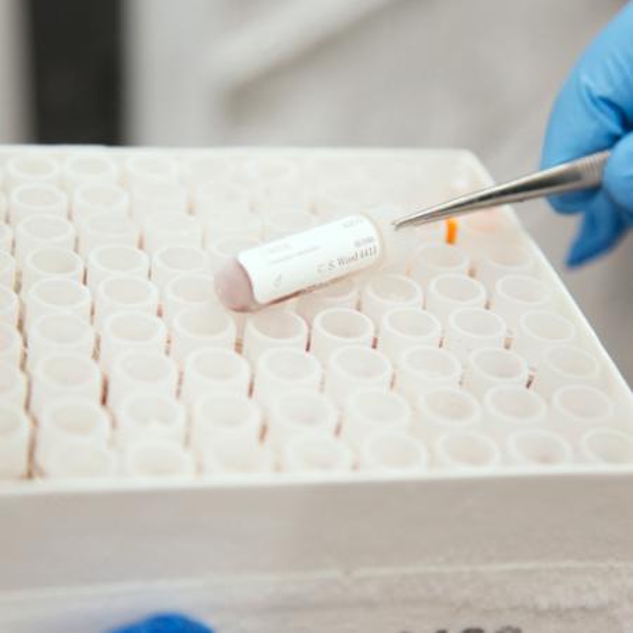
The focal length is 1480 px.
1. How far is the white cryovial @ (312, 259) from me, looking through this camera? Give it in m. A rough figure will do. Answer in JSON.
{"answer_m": 0.29}
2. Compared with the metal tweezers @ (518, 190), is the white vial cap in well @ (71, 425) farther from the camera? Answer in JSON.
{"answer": false}
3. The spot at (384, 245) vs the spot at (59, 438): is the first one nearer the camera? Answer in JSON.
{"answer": false}
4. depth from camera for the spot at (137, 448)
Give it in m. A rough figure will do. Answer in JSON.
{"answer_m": 0.26}
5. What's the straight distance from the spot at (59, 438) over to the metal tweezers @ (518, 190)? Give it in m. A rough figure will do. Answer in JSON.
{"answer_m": 0.12}
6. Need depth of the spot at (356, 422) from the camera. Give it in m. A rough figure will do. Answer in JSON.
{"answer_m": 0.27}
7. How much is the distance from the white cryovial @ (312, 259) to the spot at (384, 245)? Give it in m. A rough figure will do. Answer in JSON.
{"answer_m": 0.02}
